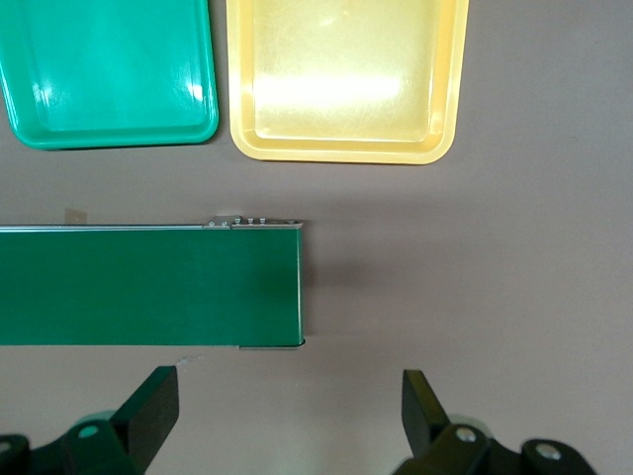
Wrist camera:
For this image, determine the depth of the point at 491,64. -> 45.3 centimeters
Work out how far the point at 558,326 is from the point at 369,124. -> 38.9 centimeters
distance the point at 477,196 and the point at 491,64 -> 15.8 centimeters
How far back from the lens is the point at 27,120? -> 46.5 centimeters
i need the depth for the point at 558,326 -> 53.8 centimeters
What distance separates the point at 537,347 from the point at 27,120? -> 74.3 centimeters
